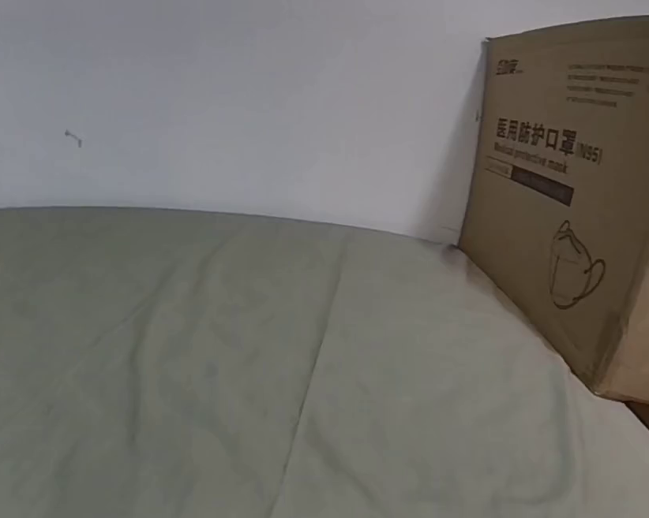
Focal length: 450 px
Input: Tell me the distance from the viewpoint to the surface at (338, 225). Use cm.
Output: Approx. 103.2cm.
Input: In this photo, does the surface at (264, 434) lie less than 20cm from the point the shot was taken from? (yes/no)
Output: No.
Input: I'd like the distance from the camera to the surface at (225, 453). Use cm.
Output: Approx. 30.0cm.
Input: Depth of the surface at (365, 109) from the viewer (cm)?
Output: Approx. 100.0cm.
Input: Looking at this photo, is the surface at (506, 364) or the surface at (540, 321) farther from where the picture was taken?
Output: The surface at (540, 321).
